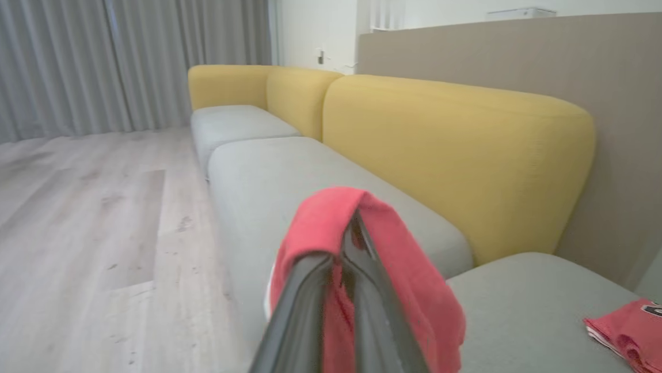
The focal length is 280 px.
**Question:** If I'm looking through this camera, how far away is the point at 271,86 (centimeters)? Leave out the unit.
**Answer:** 238.2

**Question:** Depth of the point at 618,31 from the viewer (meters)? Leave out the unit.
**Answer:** 0.650

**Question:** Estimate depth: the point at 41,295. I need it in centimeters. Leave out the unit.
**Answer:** 93.0

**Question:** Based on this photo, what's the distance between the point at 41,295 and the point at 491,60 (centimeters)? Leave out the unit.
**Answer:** 177.3

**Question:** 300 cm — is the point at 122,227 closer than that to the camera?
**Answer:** Yes

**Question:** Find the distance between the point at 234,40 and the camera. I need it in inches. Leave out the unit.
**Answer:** 124.1

